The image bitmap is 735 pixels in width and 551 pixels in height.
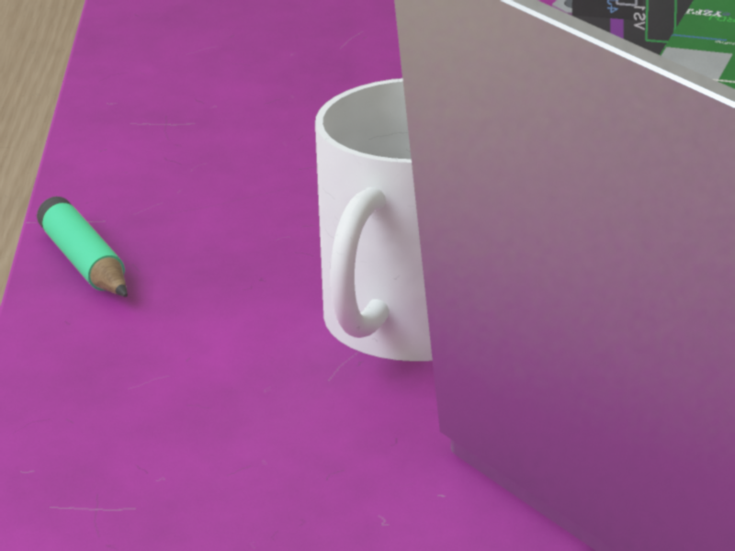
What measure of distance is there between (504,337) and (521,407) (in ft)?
0.09

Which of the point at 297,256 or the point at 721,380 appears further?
the point at 297,256

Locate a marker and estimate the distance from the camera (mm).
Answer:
[82, 245], 1136 mm

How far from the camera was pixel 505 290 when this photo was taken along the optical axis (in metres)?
0.92

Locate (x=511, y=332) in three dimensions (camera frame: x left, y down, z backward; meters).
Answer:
(-0.053, 0.021, -0.925)

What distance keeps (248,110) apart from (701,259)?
525 millimetres

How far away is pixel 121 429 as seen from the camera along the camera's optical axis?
40.37 inches

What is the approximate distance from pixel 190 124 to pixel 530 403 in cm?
40.5

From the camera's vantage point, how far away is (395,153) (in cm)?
111.2

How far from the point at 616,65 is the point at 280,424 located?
0.28 meters

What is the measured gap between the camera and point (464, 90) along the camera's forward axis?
2.915 ft

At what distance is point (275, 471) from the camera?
0.99 metres

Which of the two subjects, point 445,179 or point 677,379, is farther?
point 445,179

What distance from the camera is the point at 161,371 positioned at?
1.07 metres

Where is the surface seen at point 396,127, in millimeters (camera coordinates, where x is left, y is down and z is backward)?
(-13, -65, -1106)

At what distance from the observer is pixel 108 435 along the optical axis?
1.02 metres

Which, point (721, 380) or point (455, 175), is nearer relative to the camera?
point (721, 380)

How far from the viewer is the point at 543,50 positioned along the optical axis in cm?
83.8
